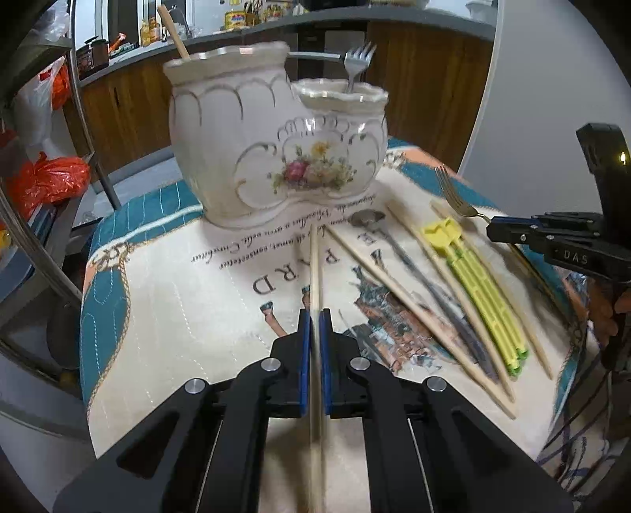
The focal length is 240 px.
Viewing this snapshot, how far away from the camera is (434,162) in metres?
0.284

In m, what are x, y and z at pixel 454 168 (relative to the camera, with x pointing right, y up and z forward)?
(0.355, 0.225, 0.498)

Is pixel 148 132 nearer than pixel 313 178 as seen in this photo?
No

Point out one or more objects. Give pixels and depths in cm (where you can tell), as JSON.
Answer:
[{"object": "wooden stick", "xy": [171, 28]}, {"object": "wooden chopstick", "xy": [314, 268], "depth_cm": 15.6}, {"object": "silver fork", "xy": [355, 59], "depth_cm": 16.5}, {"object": "dark metal spoon", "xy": [413, 268], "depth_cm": 16.5}, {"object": "white floral two-pot holder", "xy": [275, 137], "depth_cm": 13.5}]

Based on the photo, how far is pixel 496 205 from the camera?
14.00 inches

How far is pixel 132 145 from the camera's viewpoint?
1085 mm

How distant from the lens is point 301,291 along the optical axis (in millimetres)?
150

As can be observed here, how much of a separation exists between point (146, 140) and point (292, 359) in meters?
1.666

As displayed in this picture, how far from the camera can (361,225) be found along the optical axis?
192mm

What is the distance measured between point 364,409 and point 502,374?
0.385ft

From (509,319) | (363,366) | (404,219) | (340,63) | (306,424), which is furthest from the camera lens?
(340,63)

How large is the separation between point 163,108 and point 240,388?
1.633 m

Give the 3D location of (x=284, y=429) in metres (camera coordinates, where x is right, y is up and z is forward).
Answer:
(-0.013, -0.083, 0.097)

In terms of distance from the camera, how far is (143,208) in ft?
0.635

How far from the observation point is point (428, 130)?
1.676 feet

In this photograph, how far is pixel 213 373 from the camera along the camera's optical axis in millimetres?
113

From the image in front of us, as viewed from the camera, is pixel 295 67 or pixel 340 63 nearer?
pixel 340 63

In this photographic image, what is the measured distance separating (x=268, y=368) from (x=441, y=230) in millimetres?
176
